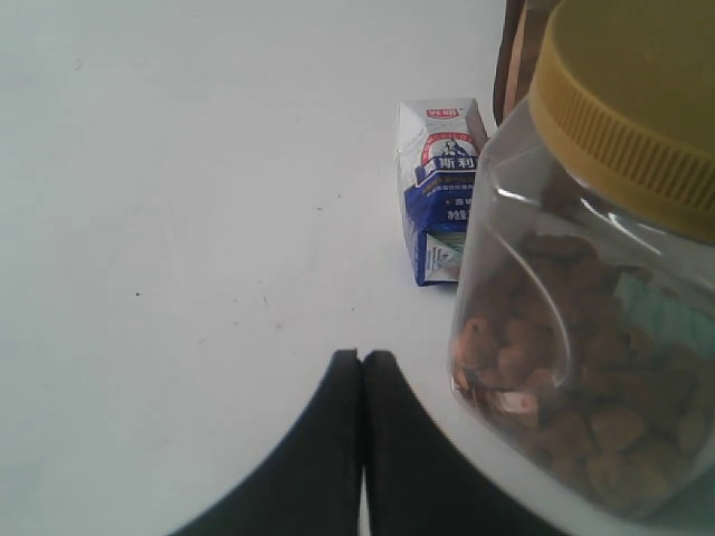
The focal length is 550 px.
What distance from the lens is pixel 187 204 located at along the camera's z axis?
0.326 m

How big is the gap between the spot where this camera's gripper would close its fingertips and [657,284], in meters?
0.071

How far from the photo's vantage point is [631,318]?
0.446 ft

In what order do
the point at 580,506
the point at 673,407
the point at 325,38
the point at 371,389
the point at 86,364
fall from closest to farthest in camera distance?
1. the point at 371,389
2. the point at 673,407
3. the point at 580,506
4. the point at 86,364
5. the point at 325,38

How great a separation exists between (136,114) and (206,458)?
26.7 cm

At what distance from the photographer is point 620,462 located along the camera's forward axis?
176 mm

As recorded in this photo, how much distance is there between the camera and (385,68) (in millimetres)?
429

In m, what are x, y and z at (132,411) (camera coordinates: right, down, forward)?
(-0.095, 0.071, 0.235)

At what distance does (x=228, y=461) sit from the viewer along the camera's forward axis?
21.8cm

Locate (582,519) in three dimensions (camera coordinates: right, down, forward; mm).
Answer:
(82, 100, 200)

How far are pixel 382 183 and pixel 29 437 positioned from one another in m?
0.217

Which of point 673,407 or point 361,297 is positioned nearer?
point 673,407

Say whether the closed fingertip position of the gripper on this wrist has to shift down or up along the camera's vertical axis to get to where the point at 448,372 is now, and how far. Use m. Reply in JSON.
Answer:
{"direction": "down", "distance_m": 0.025}

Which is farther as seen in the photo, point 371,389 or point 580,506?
point 580,506

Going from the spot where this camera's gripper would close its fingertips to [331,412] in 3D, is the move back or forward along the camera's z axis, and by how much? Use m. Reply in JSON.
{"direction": "back", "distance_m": 0.031}

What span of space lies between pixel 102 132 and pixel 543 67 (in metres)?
0.337

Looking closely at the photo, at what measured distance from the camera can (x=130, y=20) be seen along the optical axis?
1.634ft

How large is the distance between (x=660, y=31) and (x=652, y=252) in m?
0.049

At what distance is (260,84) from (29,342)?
243 millimetres

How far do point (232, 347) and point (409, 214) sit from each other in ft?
0.340

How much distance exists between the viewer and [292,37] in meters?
0.468

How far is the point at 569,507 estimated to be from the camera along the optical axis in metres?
0.203

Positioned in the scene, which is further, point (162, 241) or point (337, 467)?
point (162, 241)

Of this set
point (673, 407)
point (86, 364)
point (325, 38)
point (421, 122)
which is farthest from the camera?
point (325, 38)

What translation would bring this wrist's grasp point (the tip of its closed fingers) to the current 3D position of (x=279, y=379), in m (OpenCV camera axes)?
(-0.035, 0.028, 0.123)

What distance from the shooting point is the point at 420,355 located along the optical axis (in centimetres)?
24.9

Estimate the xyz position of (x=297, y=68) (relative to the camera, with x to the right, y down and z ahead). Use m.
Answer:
(-0.046, -0.137, 0.433)
